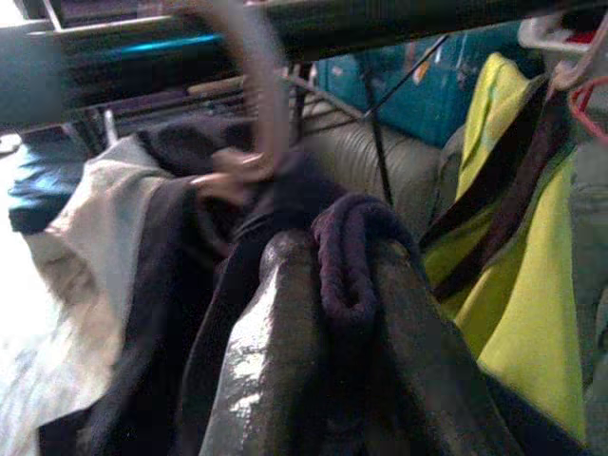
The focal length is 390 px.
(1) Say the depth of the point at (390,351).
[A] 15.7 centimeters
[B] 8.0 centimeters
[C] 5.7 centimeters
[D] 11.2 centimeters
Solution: C
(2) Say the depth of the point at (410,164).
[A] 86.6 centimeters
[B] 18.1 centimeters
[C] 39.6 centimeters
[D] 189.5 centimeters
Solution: A
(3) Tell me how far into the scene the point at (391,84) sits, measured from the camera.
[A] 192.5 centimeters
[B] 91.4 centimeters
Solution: B
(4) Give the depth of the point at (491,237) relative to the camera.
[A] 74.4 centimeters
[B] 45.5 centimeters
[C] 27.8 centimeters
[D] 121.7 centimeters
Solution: C
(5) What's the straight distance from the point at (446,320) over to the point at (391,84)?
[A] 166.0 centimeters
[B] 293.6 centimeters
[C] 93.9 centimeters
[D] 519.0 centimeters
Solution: C
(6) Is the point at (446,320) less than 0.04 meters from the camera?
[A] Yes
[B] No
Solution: B
